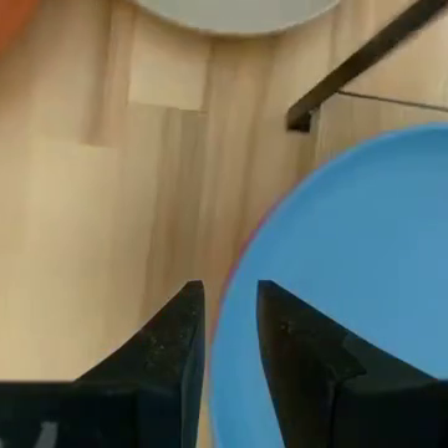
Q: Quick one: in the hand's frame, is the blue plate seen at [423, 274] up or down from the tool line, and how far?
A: down 3.2 centimeters
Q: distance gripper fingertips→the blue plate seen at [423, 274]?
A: 12.6 centimeters
